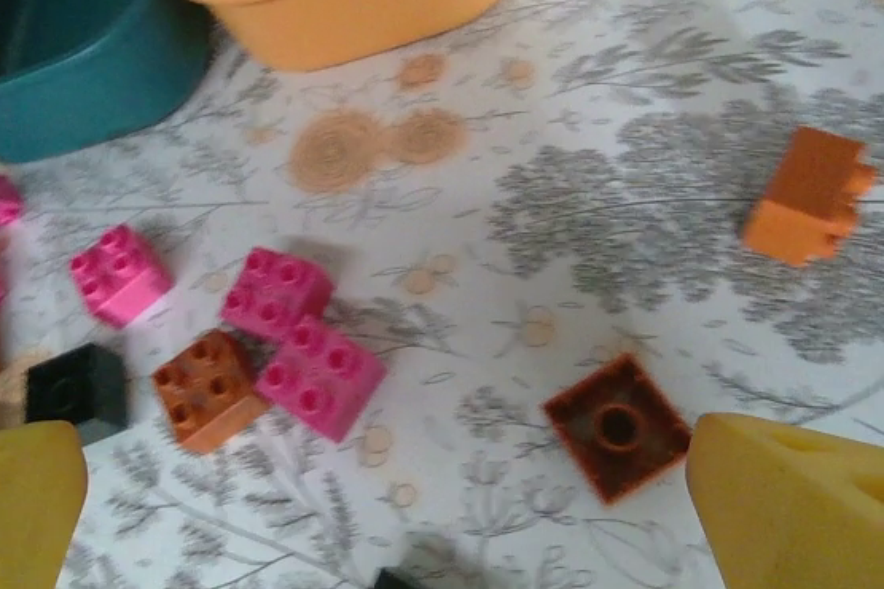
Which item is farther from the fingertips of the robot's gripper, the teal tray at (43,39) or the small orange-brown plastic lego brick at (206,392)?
the teal tray
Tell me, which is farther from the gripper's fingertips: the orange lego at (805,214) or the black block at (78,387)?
the black block
